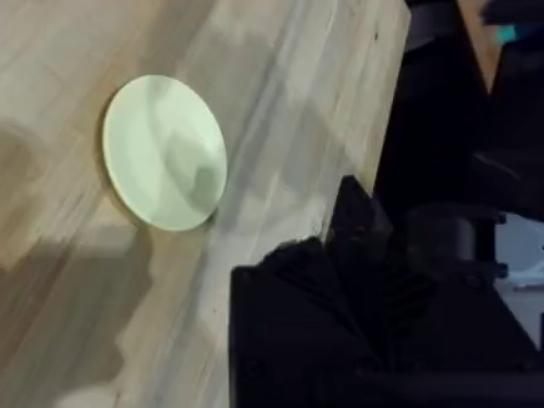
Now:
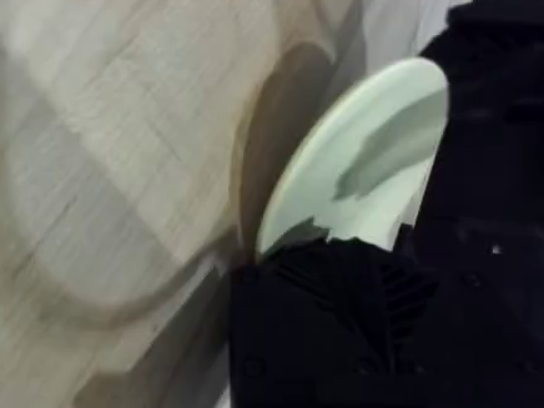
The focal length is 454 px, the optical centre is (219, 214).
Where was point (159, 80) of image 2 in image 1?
[2, 112]
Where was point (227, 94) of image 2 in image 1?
[58, 110]
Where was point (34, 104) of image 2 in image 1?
out of view
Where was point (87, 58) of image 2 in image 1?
out of view
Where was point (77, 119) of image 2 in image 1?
out of view
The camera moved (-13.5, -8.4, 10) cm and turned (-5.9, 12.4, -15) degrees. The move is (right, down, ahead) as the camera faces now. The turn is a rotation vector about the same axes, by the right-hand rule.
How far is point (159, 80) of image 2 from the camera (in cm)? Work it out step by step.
Same point in image 1: (2, 112)
Lens distortion: small
Without the rotation = (2, 112) rotated by (5.9, -12.4, 15) degrees = (-97, -33)
Shift in x = -97 - 159 = -256 px
Pixels from centre = -97 - 219 = -316 px
Depth = (focal length · move right - pixels from centre · move ahead) / shift = (454 · (-13.5) - (-316) · 10) / (-256) = (-6129 - (-3160)) / (-256) = -2969 / (-256) = 11.6 cm
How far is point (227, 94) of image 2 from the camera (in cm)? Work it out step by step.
Same point in image 1: (58, 110)
Lens distortion: small
Without the rotation = (58, 110) rotated by (5.9, -12.4, 15) degrees = (-26, -12)
Shift in x = -26 - 227 = -253 px
Pixels from centre = -26 - 219 = -245 px
Depth = (focal length · move right - pixels from centre · move ahead) / shift = (454 · (-13.5) - (-245) · 10) / (-253) = (-6129 - (-2450)) / (-253) = -3679 / (-253) = 14.5 cm
